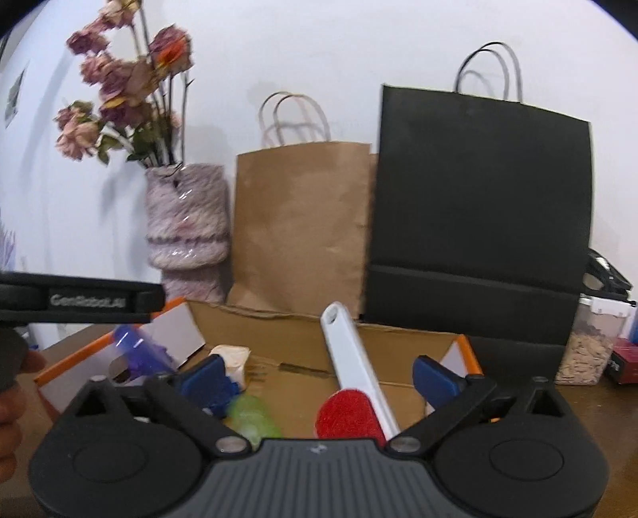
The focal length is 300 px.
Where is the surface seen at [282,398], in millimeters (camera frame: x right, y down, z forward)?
(-39, 112, 287)

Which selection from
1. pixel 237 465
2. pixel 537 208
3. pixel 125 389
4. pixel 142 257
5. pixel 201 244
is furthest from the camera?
pixel 142 257

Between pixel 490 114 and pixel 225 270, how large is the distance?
43.5 cm

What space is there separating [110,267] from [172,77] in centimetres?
54.7

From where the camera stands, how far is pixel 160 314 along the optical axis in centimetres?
30.4

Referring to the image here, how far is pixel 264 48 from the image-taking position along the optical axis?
36.7cm

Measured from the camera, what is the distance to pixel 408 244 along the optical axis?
11.56 inches

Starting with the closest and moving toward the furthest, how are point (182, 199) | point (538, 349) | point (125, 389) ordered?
point (125, 389)
point (538, 349)
point (182, 199)

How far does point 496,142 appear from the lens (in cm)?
23.8

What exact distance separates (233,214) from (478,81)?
426 mm

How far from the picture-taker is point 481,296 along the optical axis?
281 millimetres

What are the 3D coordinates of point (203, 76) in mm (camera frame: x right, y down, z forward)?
(-216, -390, 409)

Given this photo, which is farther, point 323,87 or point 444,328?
point 323,87

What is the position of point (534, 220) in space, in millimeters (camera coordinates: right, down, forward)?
(221, -71, 242)

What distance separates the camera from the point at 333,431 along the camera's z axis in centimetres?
18.0

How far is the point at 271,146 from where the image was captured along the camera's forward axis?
418 millimetres

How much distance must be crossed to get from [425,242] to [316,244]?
134mm

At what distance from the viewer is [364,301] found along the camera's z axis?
32.2 cm

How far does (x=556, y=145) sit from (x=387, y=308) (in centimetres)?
26.9

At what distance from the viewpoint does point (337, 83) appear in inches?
14.15

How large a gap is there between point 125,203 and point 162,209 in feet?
1.023

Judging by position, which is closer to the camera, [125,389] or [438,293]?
[125,389]
